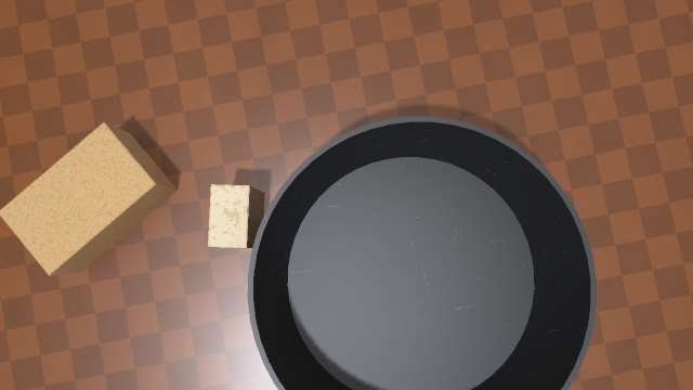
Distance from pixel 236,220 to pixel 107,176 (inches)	3.7 inches
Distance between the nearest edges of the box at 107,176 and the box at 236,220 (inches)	1.5 inches
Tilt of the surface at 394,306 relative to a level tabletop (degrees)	0 degrees
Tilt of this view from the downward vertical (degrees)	4 degrees
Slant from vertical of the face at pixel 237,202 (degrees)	90 degrees
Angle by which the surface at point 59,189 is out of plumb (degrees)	90 degrees
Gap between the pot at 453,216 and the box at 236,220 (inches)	0.3 inches
